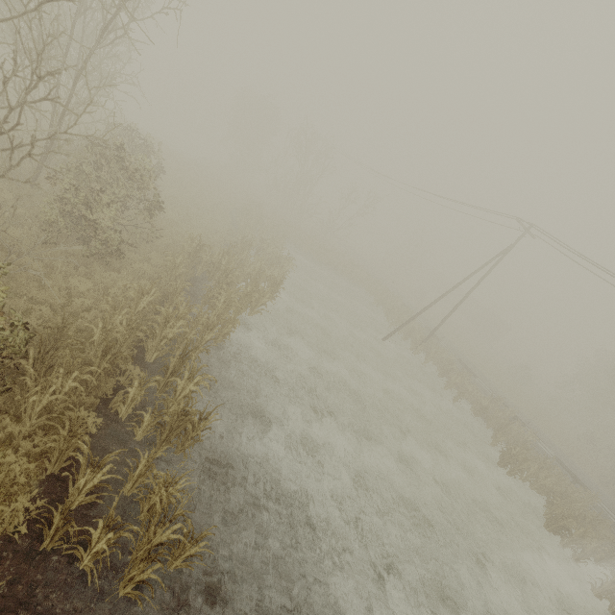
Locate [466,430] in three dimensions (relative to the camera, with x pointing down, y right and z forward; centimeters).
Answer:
(779, 1012, 1956)

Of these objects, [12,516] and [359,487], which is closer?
[12,516]

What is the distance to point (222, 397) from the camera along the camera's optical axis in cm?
961

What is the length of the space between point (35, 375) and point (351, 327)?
60.8 feet

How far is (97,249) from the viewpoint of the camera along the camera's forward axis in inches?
393

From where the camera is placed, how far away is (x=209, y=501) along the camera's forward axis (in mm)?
6910

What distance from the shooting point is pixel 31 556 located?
469cm

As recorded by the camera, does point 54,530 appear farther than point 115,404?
No

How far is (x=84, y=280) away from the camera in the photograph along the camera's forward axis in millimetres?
9453

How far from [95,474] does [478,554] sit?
41.9ft

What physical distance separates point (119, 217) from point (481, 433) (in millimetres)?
23833

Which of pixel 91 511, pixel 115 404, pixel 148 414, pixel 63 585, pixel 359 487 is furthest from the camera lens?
pixel 359 487

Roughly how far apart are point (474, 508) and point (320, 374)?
8.64 m

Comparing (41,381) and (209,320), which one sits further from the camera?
(209,320)

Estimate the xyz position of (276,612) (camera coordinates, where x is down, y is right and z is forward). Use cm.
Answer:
(598, -61, 602)

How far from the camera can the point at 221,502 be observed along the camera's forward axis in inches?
278

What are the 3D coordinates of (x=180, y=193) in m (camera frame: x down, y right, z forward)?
(-8.18, -9.14, 22.08)

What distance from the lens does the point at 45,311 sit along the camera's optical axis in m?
7.66

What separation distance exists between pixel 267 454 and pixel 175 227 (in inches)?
513

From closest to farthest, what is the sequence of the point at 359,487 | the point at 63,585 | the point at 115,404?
the point at 63,585 < the point at 115,404 < the point at 359,487

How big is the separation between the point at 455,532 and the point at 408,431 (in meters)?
4.48
